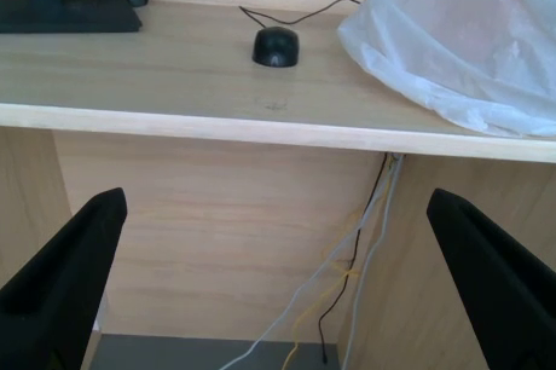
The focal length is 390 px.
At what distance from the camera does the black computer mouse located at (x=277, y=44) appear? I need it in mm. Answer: 400mm
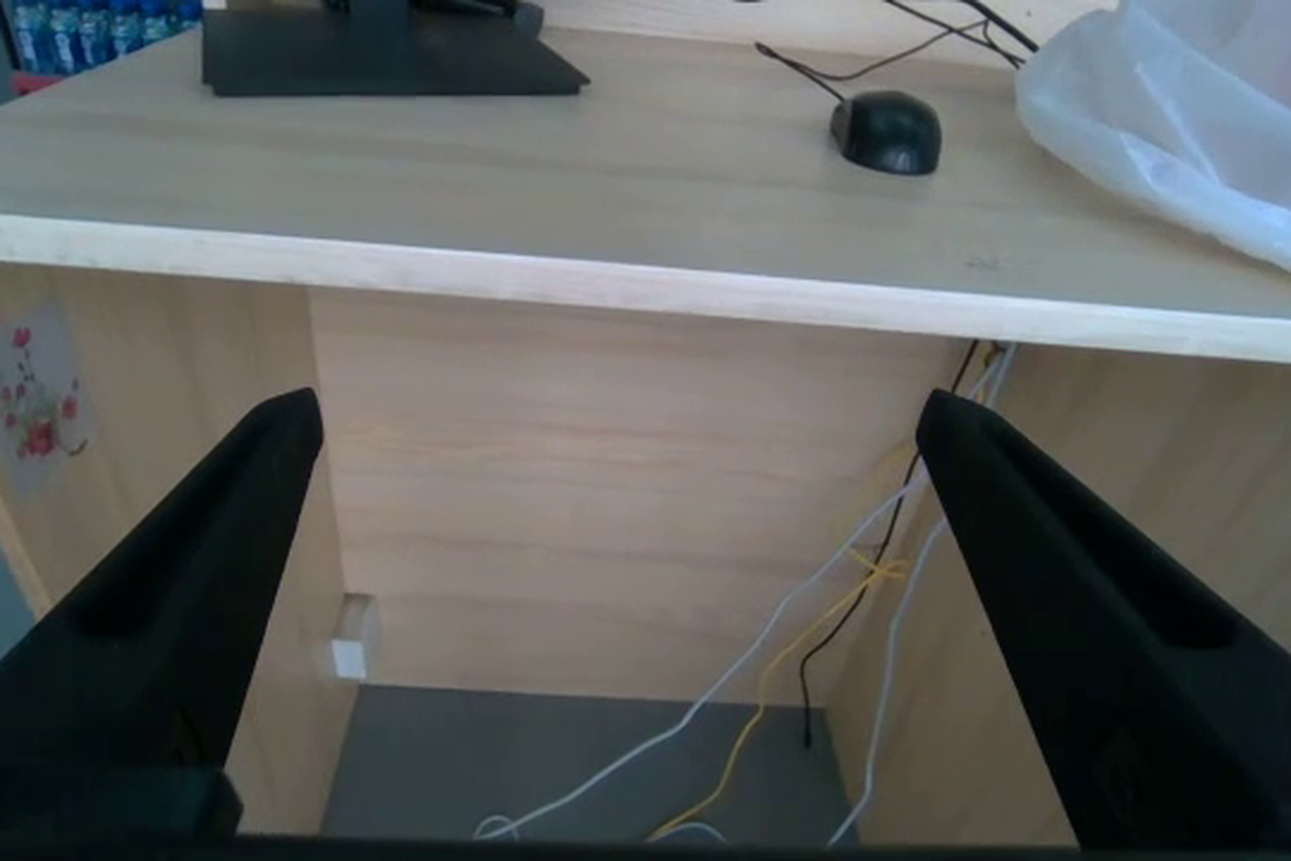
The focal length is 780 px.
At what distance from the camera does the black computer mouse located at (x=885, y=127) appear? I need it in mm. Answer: 393mm
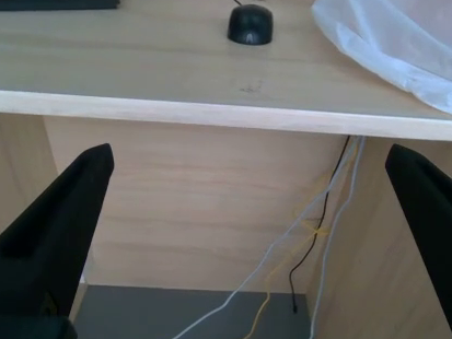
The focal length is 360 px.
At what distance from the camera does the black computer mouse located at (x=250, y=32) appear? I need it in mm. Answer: 367mm
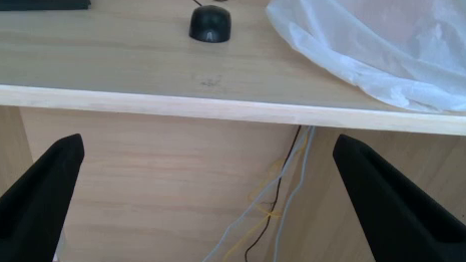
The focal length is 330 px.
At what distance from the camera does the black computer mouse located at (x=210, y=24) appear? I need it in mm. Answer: 367mm
